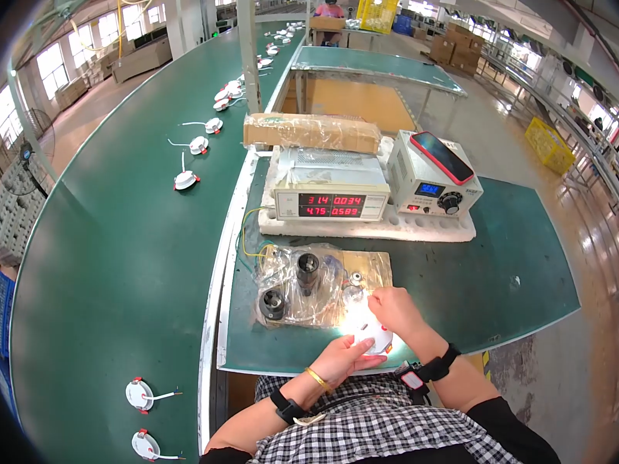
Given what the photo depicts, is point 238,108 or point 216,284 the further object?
point 238,108

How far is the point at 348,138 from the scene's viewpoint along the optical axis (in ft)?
1.55

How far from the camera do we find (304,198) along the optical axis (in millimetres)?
428

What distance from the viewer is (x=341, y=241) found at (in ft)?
1.78

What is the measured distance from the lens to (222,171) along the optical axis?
694 mm

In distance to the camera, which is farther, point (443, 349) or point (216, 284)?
point (216, 284)

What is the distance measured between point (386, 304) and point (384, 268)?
13.7cm

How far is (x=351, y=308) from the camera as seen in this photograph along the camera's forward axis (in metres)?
0.44

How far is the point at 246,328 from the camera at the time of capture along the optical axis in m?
0.43

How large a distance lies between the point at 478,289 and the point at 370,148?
17.12 inches

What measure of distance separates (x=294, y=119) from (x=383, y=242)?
352mm

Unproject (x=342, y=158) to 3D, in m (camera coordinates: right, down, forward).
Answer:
(0.067, -0.152, 0.471)

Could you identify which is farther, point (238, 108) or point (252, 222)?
point (238, 108)

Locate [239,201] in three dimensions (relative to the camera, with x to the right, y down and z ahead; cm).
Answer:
(-18.5, -8.0, 60.4)

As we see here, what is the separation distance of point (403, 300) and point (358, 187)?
0.21 m

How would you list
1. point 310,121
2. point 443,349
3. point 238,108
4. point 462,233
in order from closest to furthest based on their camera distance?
point 443,349
point 310,121
point 462,233
point 238,108

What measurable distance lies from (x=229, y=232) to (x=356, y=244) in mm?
306

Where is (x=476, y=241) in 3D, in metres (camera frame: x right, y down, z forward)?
(0.469, 0.027, 0.550)

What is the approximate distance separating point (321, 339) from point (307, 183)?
294 mm

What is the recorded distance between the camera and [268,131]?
18.76 inches

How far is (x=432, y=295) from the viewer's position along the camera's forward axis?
0.46 m

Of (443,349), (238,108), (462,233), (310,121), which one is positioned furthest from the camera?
(238,108)

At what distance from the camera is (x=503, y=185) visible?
68.0 centimetres
